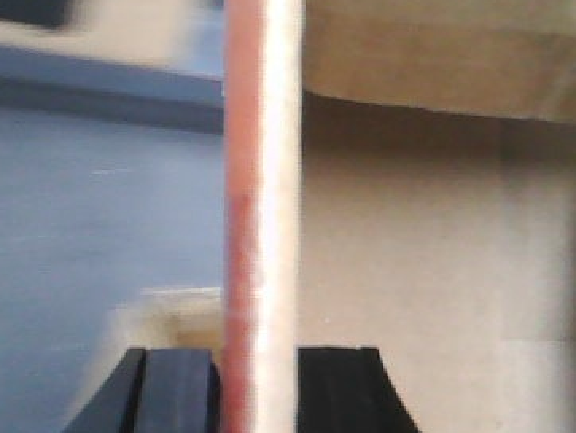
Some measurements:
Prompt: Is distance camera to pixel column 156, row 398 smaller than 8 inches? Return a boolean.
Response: true

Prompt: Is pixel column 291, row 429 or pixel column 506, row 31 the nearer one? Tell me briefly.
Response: Pixel column 291, row 429 is closest.

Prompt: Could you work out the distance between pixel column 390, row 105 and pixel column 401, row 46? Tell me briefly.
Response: Roughly 2.1 inches.

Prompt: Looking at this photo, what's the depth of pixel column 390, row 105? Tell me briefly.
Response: It's about 11.3 inches away.

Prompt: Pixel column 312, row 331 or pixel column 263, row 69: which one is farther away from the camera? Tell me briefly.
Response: Pixel column 312, row 331 is deeper.

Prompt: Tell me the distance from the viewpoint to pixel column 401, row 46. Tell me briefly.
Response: Maybe 9.3 inches.

